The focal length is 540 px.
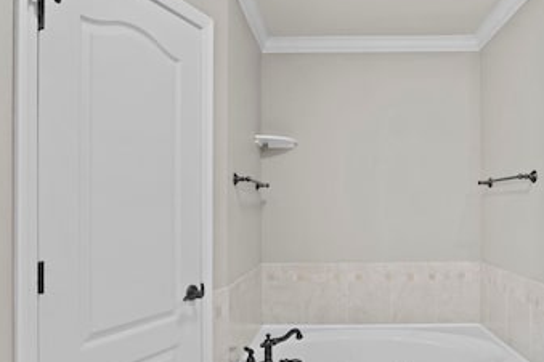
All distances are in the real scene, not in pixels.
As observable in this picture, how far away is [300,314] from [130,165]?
1.99 m

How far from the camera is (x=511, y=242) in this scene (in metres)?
2.88

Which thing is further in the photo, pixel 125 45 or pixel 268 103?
pixel 268 103

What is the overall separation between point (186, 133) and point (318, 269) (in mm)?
1692

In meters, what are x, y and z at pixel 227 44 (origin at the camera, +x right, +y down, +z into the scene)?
(-0.19, -0.62, 2.55)

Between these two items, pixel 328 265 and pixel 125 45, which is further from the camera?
pixel 328 265

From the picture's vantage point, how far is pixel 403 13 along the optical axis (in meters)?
3.15

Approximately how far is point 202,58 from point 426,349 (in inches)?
84.0

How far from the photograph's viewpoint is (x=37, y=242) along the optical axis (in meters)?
1.58

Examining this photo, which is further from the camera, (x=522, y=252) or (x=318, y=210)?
(x=318, y=210)

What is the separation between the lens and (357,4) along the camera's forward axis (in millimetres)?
3028

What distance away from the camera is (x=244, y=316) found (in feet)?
9.59

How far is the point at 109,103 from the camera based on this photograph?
1.87 meters

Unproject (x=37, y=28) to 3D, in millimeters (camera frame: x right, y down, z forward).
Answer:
(-640, -420, 1611)

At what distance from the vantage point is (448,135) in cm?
355

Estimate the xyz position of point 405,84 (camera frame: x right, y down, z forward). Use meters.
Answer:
(0.91, -0.66, 3.60)

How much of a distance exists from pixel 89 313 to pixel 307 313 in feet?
6.68

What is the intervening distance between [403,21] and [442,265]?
1596 mm

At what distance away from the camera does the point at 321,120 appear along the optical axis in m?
3.65

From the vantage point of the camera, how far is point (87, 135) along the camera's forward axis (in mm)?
1777

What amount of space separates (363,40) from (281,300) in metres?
1.82

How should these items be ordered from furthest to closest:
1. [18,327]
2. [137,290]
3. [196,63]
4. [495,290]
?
[495,290]
[196,63]
[137,290]
[18,327]

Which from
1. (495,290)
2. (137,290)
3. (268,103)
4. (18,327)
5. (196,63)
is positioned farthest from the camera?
(268,103)
